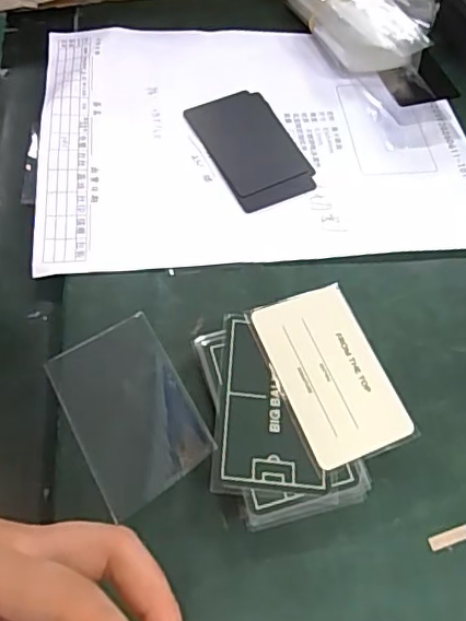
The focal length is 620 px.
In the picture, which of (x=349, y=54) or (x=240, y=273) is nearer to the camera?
(x=240, y=273)

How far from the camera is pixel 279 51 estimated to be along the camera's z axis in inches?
17.66

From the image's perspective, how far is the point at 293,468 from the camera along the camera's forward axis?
0.303m

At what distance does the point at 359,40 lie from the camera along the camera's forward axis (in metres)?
0.429

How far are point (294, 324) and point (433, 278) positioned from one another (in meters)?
0.100

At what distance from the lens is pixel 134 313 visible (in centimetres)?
34.3

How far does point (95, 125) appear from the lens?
1.304 ft

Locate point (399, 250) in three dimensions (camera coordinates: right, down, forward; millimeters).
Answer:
(102, -39, 379)

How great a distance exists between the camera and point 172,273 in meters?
0.358

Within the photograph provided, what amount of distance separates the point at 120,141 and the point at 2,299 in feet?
0.411

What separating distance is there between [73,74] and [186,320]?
0.204 meters

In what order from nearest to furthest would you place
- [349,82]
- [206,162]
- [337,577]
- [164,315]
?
1. [337,577]
2. [164,315]
3. [206,162]
4. [349,82]

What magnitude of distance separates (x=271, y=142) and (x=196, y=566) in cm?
25.5

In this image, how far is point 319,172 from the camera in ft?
1.321

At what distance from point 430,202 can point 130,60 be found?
9.16 inches

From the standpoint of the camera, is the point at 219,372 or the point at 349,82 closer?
the point at 219,372

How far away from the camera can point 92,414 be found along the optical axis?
1.048ft

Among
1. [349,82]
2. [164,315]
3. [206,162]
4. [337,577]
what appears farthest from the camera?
[349,82]

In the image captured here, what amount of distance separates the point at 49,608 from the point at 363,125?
1.124ft

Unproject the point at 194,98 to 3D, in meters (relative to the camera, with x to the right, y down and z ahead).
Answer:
(-0.028, -0.151, 0.419)

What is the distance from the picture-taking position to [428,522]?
1.040 ft

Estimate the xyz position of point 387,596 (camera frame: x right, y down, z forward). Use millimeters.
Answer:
(68, 123, 301)

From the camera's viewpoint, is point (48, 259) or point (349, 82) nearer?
point (48, 259)
